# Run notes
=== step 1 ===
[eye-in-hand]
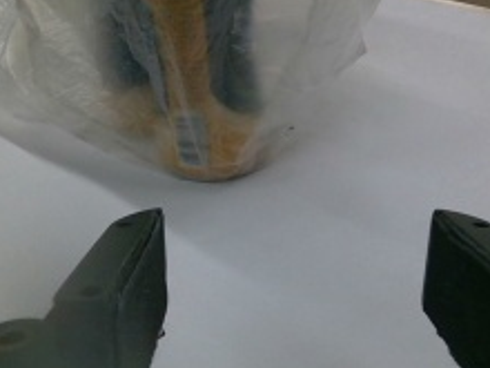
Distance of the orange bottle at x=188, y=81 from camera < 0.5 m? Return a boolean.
true
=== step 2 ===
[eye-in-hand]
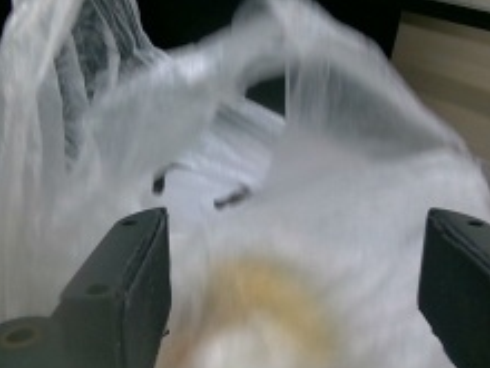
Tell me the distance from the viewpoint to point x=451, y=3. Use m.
1.142 m
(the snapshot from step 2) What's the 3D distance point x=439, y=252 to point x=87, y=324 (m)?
0.065 m
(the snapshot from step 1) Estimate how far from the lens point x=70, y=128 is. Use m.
0.290 m
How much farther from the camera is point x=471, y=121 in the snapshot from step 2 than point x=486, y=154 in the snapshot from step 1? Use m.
1.274 m
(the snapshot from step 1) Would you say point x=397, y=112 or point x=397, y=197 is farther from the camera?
point x=397, y=112
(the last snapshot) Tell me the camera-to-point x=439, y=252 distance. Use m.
0.093 m
